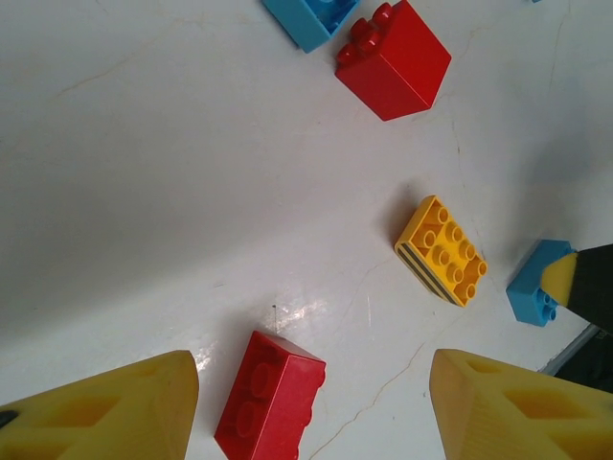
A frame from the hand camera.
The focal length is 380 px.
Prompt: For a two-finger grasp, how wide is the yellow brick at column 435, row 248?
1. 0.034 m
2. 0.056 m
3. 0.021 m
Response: 1. 0.034 m

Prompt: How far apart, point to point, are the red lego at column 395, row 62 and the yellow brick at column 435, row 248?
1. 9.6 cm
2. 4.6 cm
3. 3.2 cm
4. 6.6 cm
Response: 1. 9.6 cm

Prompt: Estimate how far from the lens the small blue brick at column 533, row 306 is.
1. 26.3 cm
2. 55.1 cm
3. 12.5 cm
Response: 1. 26.3 cm

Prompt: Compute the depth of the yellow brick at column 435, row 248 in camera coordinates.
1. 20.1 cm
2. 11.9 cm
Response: 1. 20.1 cm

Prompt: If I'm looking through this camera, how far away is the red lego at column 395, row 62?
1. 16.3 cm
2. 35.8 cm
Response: 1. 16.3 cm

